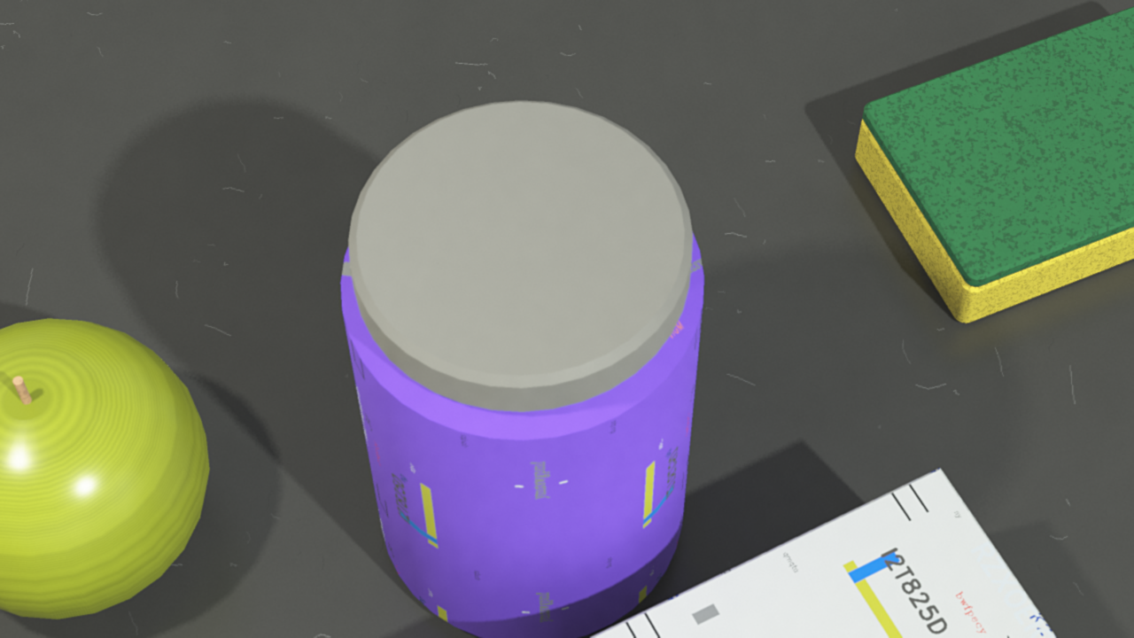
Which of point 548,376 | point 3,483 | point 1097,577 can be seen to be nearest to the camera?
point 548,376

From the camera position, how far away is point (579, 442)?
492mm

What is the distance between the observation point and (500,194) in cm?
49.7

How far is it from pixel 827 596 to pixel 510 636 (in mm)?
92

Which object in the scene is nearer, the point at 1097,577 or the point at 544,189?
the point at 544,189

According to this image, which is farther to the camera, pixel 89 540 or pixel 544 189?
pixel 89 540

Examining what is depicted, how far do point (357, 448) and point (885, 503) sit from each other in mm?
161

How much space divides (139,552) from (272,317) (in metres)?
0.112

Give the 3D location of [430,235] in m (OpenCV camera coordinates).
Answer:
(-0.032, -0.019, 0.491)

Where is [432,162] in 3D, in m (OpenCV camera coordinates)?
(-0.032, -0.037, 0.502)

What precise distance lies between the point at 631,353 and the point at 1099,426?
0.689 ft

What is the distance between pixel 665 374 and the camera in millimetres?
494

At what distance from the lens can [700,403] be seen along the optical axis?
2.080ft

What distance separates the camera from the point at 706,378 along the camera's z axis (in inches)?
25.13

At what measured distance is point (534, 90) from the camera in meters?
0.695

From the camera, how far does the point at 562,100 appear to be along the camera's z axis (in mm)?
693

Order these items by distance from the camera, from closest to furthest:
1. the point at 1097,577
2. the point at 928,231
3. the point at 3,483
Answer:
the point at 3,483 < the point at 1097,577 < the point at 928,231

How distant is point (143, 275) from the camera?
2.161 ft

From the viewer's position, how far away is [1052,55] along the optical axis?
667 millimetres

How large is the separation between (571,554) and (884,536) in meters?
0.082

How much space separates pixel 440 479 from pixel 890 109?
0.719ft

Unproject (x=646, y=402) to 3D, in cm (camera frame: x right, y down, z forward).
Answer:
(1.8, 1.9, 49.4)
